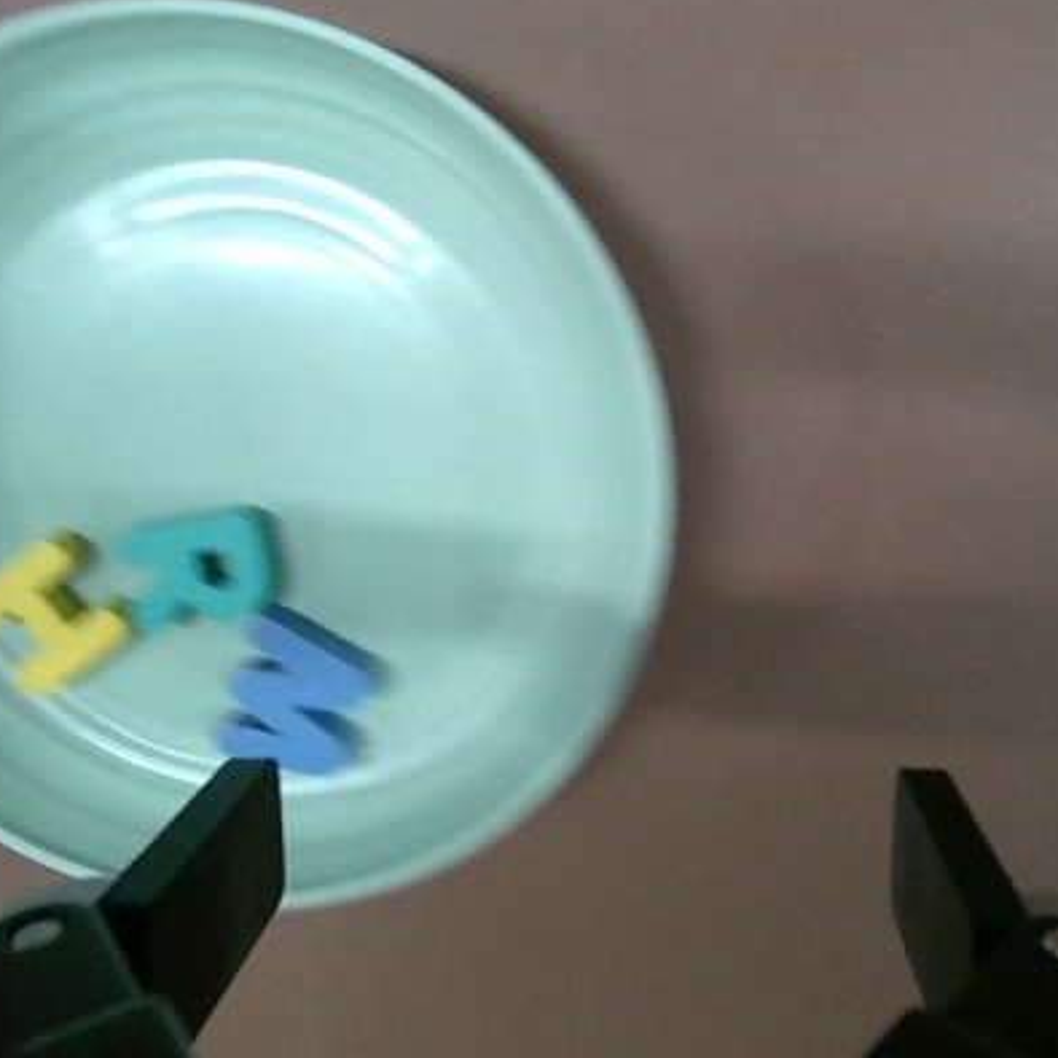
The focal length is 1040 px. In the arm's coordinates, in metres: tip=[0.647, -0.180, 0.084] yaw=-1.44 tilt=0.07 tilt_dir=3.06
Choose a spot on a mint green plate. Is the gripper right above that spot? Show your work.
Mint green plate: pixel (143, 259)
Where the gripper would land: (612, 668)
Error right in the image ≈ -0.105 m
Error up in the image ≈ 0.089 m
Image right, in the arm's axes = (cos(yaw), sin(yaw)) = (cos(-1.44), sin(-1.44)) = (0.130, -0.991)
Image up, in the arm's axes = (-sin(yaw), cos(yaw)) = (0.991, 0.130)
Move = error right × image right + error up × image up = -0.105 × (0.130, -0.991) + 0.089 × (0.991, 0.130) = (0.075, 0.116) m
Target = tip + move = (0.647, -0.180) + (0.075, 0.116) = (0.722, -0.064) m
Distance to move = √(0.075² + 0.116²) = 0.138 m
Lined up (within 0.02 m)? 0.138 ≥ 0.02, so no
